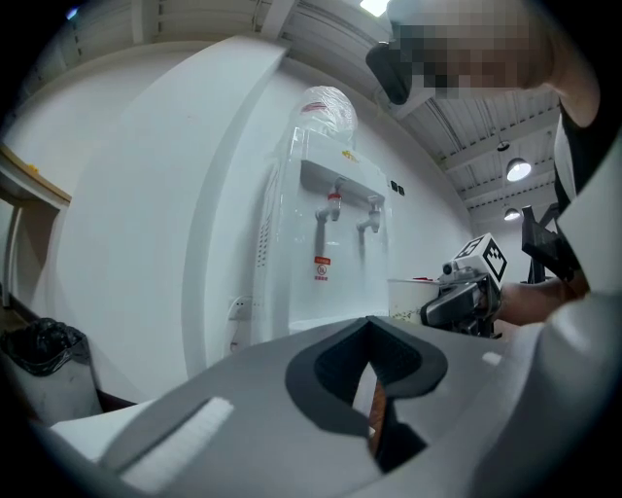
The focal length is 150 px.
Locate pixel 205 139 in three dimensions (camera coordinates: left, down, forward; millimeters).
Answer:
(343, -344, 340)

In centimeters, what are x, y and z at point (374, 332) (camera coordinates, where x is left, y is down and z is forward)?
(-4.3, 6.0, 9.1)

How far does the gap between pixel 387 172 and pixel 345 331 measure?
1.483 metres

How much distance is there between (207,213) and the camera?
0.446m

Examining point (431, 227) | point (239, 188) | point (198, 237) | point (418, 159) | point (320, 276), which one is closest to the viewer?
point (320, 276)

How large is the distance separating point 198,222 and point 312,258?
365 mm

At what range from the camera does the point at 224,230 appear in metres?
0.547

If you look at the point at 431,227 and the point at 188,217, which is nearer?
the point at 188,217

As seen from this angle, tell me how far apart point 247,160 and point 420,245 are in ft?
5.110

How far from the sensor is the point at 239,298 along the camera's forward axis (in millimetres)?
529

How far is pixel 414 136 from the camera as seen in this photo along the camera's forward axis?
71.05 inches

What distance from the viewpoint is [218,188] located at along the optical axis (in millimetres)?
505

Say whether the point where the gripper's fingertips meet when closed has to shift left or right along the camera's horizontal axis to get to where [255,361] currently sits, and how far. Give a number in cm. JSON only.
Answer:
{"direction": "left", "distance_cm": 3.6}

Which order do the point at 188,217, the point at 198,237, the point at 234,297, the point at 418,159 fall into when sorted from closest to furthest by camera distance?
the point at 188,217, the point at 198,237, the point at 234,297, the point at 418,159

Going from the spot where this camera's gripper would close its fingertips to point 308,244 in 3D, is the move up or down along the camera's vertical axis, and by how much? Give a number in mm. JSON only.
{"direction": "up", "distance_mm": 59}

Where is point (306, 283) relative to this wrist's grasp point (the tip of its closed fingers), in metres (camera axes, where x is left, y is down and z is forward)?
(0.020, 0.010, 0.145)

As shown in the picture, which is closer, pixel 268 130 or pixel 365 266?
pixel 365 266

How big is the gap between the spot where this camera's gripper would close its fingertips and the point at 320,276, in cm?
16.0

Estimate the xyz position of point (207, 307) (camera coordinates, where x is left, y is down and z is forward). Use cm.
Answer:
(40.7, 23.2, 47.0)

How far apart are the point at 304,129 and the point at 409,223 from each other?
1.308 meters

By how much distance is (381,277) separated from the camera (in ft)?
1.099

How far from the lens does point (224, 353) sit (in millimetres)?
459

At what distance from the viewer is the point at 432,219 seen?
1528mm

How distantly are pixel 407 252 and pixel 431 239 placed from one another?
649mm

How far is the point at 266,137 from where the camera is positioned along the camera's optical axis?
0.696 m

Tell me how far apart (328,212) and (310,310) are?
179 mm

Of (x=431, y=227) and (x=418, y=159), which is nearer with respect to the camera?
(x=431, y=227)
